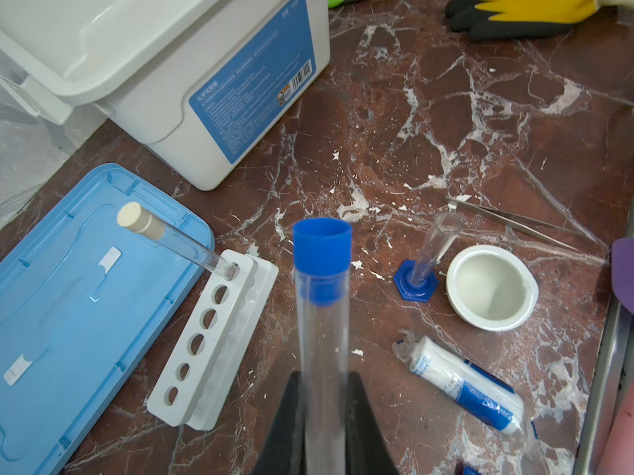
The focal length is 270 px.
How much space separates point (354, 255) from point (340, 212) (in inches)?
2.09

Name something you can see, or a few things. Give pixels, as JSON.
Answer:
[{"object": "white six-hole rack", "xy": [220, 353]}]

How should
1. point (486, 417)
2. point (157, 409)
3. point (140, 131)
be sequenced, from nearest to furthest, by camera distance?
point (486, 417), point (157, 409), point (140, 131)

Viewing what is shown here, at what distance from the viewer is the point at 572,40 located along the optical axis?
34.7 cm

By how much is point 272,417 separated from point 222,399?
5.1cm

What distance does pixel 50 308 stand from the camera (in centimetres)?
33.8

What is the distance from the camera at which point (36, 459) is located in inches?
10.77

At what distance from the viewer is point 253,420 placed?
0.253m

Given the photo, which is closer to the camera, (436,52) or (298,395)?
(298,395)

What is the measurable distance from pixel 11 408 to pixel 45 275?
13.9 cm

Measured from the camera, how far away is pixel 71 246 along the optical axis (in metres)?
0.367

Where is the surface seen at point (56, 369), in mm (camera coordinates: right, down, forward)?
(-283, 135, 306)

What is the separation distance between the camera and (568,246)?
9.85 inches

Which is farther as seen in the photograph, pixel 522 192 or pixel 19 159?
pixel 19 159

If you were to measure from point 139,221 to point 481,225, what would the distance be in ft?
0.998

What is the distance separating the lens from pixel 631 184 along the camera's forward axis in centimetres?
26.4

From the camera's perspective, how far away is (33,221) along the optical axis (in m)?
0.407

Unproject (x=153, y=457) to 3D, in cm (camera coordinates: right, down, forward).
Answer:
(-15.3, 19.4, 25.9)
